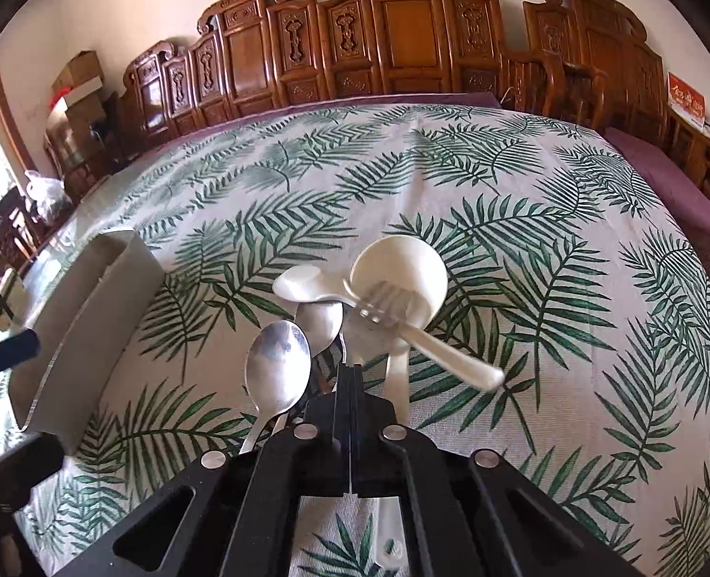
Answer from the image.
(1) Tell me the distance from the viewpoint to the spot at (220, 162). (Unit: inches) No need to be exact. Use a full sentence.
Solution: The depth of the spot at (220, 162) is 16 inches.
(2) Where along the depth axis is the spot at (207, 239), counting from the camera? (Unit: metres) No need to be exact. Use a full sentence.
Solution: From the viewpoint of this photo, the spot at (207, 239) is 0.25 metres away.
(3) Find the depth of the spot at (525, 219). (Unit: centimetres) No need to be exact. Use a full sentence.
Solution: The camera sees the spot at (525, 219) at a depth of 21 centimetres.
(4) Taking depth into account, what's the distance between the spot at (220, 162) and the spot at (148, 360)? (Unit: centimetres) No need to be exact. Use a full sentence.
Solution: Between the spot at (220, 162) and the spot at (148, 360), the distance is 35 centimetres.
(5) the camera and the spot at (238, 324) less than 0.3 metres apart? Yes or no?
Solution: yes
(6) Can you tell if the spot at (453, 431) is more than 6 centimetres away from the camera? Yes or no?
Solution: yes
